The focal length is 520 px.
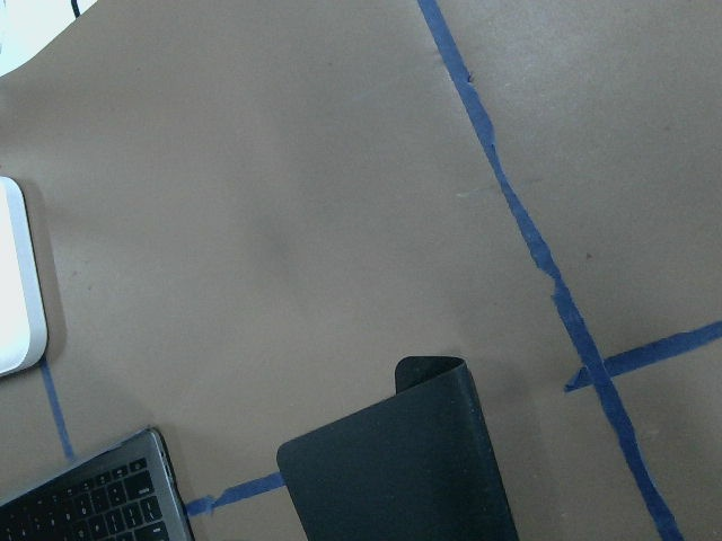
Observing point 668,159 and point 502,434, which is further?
point 502,434

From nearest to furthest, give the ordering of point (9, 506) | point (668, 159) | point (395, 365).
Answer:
point (668, 159)
point (395, 365)
point (9, 506)

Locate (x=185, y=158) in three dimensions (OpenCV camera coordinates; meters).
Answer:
(-0.130, -0.082, 0.385)

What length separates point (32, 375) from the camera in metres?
0.44

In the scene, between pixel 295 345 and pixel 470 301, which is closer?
pixel 470 301

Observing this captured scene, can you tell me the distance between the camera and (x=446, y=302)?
306 millimetres

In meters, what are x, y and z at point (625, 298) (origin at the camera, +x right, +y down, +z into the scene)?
(0.136, 0.015, 0.270)

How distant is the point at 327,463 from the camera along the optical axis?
0.33 meters

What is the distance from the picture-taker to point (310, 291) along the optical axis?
1.120ft

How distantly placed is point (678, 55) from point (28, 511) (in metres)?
0.56

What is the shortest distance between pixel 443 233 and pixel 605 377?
11.6 centimetres

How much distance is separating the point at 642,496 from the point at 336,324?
191 mm

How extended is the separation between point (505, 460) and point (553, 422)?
3.5 centimetres

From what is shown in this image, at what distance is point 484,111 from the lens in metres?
0.30

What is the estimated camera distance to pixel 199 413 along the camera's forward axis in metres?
0.37

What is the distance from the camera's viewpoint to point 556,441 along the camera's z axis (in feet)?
0.92

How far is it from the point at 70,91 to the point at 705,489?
0.52 meters

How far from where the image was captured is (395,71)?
1.058 ft

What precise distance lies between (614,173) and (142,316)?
0.33 m

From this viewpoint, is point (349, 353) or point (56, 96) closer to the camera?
point (349, 353)

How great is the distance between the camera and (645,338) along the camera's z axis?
10.47 inches

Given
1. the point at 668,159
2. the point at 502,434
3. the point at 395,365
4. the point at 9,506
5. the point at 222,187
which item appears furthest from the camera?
the point at 9,506

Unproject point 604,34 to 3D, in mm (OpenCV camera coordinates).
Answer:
(129, -125, 277)
